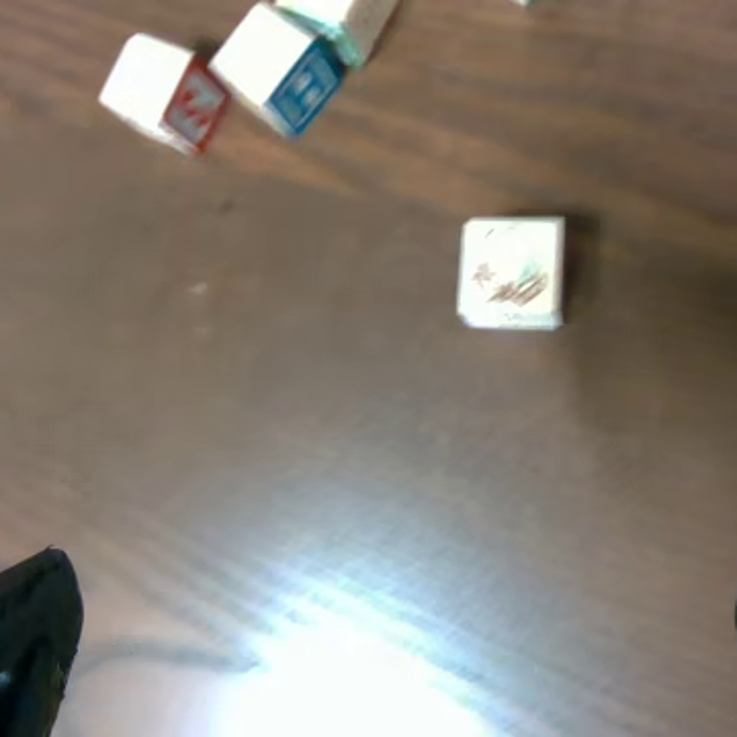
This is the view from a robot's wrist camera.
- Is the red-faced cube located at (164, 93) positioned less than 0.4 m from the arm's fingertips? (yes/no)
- Yes
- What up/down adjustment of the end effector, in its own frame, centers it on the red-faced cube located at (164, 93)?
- 0.061 m up
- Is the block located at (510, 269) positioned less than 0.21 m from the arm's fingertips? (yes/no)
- Yes
